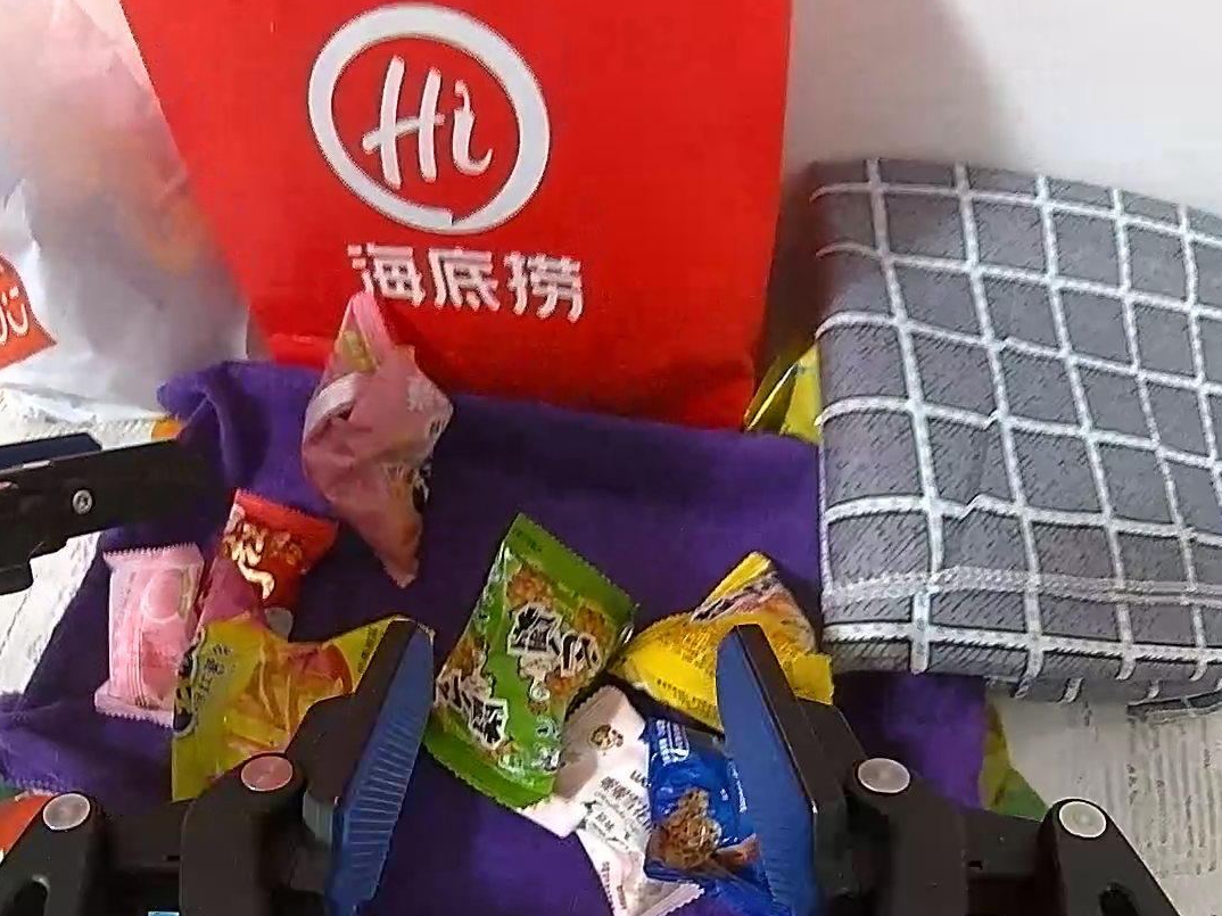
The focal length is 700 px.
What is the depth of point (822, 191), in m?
0.29
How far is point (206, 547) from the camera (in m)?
0.28
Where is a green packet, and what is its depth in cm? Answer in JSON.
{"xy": [533, 663], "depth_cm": 20.3}
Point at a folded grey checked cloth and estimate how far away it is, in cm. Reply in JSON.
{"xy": [1084, 427], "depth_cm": 22.5}
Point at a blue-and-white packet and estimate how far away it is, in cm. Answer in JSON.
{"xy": [675, 802], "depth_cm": 18.8}
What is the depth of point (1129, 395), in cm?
23.1
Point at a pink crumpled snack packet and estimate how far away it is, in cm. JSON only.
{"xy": [372, 427], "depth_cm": 24.7}
